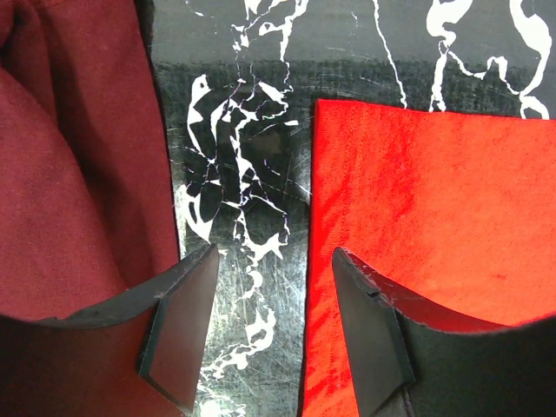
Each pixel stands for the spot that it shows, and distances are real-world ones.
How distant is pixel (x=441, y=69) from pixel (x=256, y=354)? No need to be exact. 18 centimetres
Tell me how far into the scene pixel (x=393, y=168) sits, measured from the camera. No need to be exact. 17 centimetres
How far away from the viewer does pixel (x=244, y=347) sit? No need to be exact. 19 centimetres
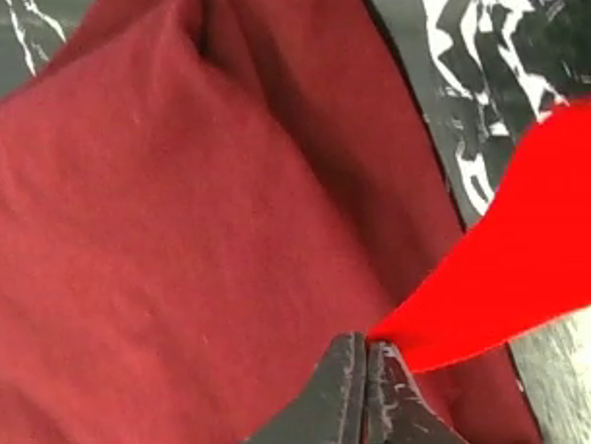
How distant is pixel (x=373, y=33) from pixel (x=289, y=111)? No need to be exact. 4 centimetres
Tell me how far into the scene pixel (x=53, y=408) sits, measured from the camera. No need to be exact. 31 centimetres
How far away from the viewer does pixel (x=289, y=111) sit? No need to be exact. 22 centimetres
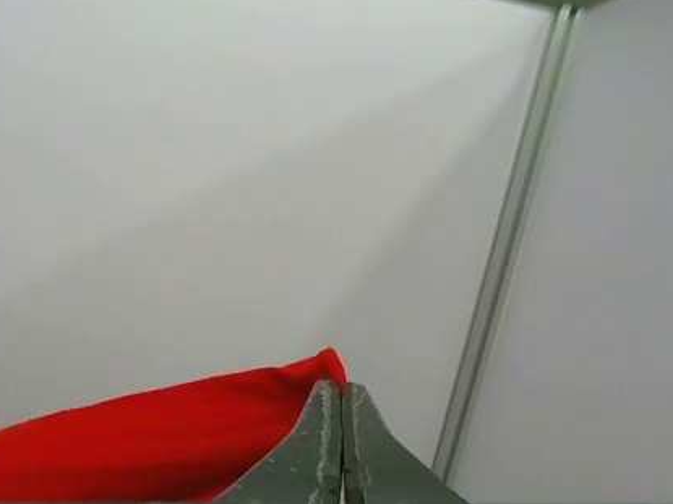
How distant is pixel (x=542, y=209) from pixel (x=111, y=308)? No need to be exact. 55 centimetres
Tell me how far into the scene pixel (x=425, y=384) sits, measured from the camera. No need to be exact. 87 centimetres
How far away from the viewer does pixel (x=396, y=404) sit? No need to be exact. 88 centimetres
